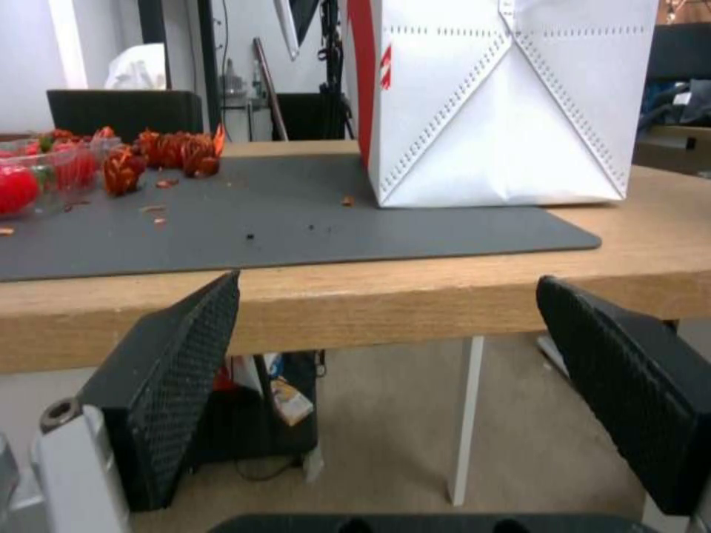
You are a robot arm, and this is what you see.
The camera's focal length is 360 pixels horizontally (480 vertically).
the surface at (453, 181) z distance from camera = 0.269 m
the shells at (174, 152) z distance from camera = 0.457 m
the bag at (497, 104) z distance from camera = 0.262 m
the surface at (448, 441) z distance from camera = 1.203 m
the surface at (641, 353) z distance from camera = 0.079 m
